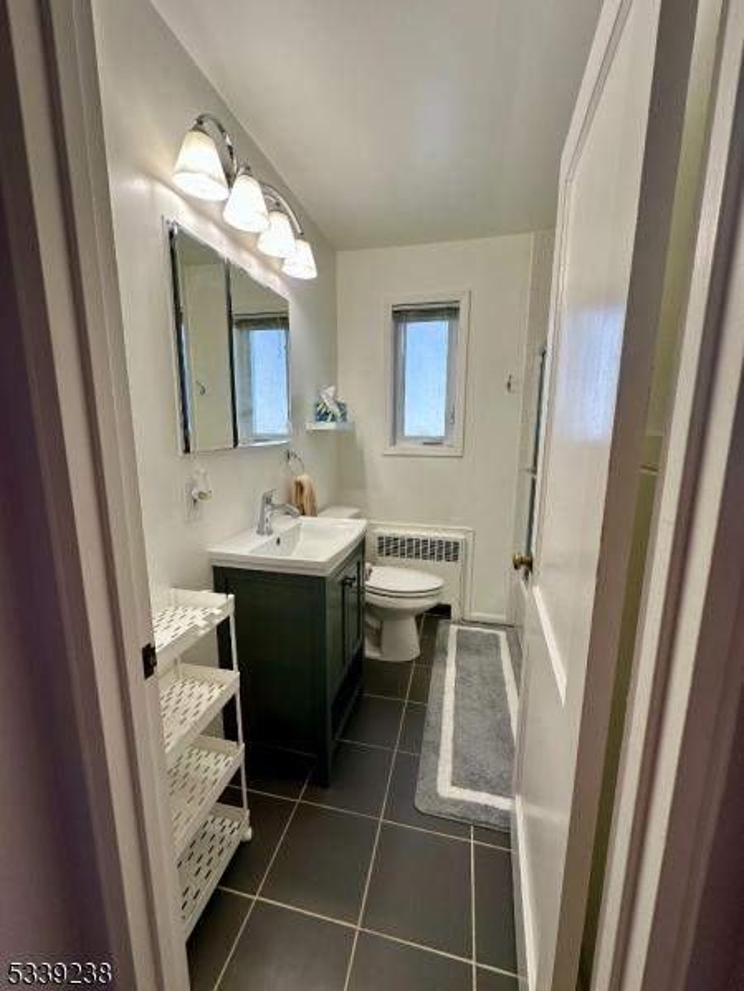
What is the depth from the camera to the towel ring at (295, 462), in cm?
210.4
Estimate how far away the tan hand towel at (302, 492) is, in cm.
207.6
